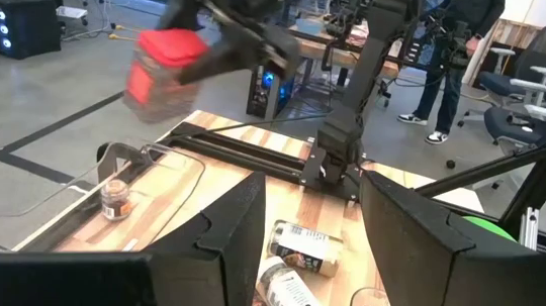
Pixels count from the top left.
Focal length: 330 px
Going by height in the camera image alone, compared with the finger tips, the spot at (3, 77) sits higher.
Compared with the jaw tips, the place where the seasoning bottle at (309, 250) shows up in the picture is lower.
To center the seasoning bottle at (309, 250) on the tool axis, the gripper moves 22 millimetres right and 288 millimetres down.
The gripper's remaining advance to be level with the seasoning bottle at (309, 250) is 307 millimetres.
